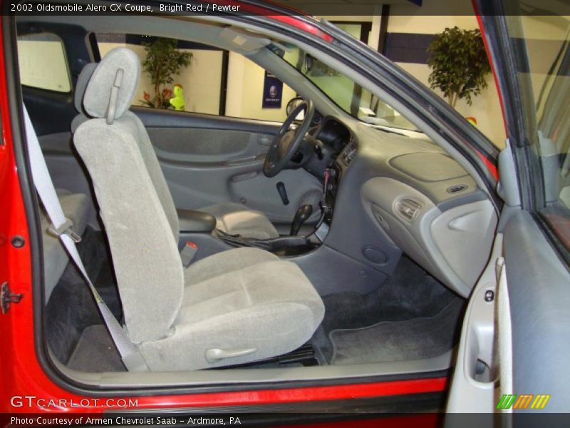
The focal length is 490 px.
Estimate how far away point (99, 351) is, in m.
1.733
